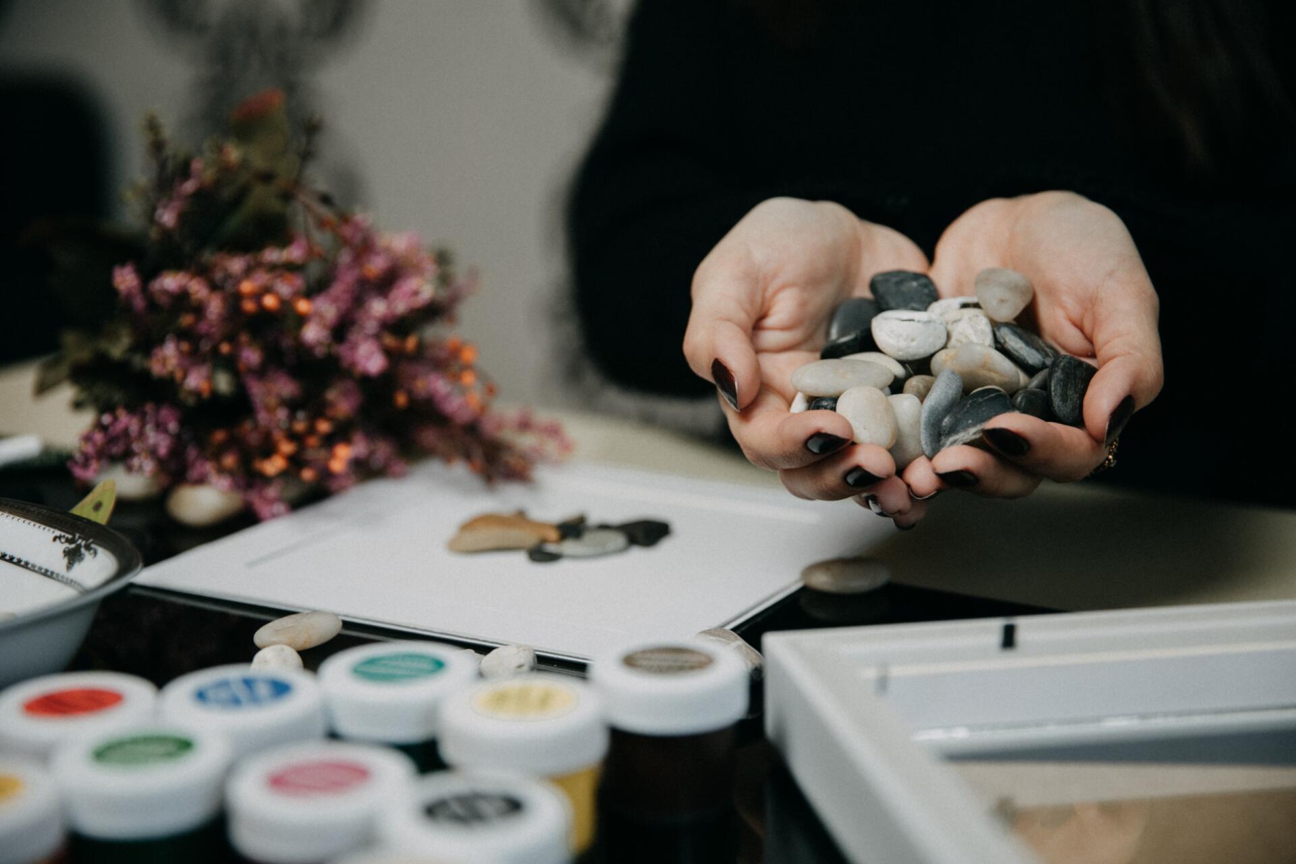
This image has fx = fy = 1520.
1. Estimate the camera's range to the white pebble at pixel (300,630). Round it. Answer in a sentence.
Along the camera's viewing axis, the white pebble at pixel (300,630) is 0.46 m out.
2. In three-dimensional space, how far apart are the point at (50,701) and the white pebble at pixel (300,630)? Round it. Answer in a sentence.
The distance of the point at (50,701) from the white pebble at pixel (300,630) is about 0.11 m.
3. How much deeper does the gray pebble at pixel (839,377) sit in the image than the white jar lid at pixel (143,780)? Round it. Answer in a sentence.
From the viewpoint, the gray pebble at pixel (839,377) is farther than the white jar lid at pixel (143,780) by approximately 0.18 m.
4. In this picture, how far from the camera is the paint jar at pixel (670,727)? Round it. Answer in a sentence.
The distance between the camera and the paint jar at pixel (670,727) comes out to 0.35 m.
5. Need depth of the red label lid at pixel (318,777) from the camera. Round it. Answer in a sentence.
The camera is separated from the red label lid at pixel (318,777) by 0.32 m.
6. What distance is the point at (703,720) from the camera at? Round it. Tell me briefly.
The scene depth at the point at (703,720) is 0.35 m.
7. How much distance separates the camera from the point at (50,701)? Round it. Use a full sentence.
The distance between the camera and the point at (50,701) comes out to 0.35 m.
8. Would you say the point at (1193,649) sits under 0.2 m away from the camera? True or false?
False.
